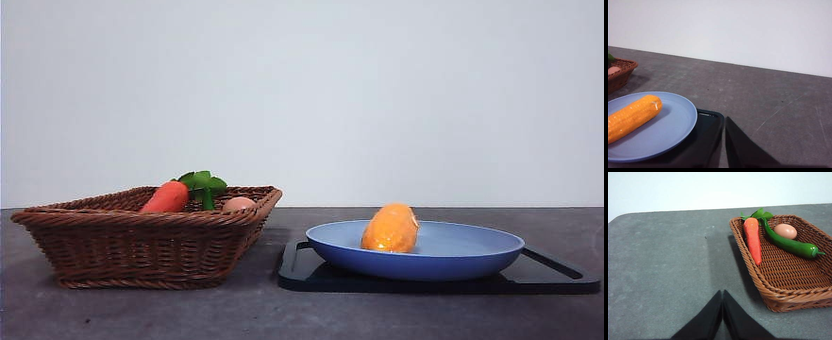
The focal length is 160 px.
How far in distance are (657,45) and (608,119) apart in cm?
58.4

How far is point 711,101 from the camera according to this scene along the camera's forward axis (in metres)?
0.43

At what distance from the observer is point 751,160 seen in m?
0.07

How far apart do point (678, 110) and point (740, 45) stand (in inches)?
17.62

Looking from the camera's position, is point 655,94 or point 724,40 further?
point 724,40

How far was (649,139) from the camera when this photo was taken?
284 millimetres

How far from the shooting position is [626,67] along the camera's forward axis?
430 millimetres

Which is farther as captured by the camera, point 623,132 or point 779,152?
point 779,152

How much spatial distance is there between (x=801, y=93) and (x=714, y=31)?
434mm

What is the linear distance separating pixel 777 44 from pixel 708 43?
0.998ft

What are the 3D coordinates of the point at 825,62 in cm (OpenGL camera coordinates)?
(43.2, 8.9, -67.0)

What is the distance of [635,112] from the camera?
0.28 metres

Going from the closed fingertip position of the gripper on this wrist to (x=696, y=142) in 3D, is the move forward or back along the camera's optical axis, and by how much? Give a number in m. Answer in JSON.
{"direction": "back", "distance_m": 0.041}

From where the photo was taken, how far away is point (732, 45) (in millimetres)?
710

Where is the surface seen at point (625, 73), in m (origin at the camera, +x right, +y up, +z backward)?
(-0.266, 0.026, -0.435)

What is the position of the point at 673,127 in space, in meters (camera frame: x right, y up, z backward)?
(-0.099, -0.088, -0.317)

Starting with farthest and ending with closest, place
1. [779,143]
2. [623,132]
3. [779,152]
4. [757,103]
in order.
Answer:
[757,103] > [779,143] > [779,152] > [623,132]

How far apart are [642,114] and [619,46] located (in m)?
0.69

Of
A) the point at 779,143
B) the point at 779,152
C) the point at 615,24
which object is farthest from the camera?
the point at 615,24

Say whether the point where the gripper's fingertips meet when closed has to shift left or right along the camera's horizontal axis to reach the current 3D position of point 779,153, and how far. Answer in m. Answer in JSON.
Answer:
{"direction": "right", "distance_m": 0.102}

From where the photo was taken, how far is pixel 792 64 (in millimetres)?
697

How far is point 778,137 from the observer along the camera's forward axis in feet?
1.08

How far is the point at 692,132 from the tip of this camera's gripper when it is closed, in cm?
21.3

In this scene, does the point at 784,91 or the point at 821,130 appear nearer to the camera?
the point at 821,130

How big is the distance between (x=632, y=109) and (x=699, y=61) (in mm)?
479

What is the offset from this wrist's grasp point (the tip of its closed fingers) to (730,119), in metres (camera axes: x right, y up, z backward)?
(0.004, 0.003, 0.010)

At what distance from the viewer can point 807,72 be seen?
2.293 feet
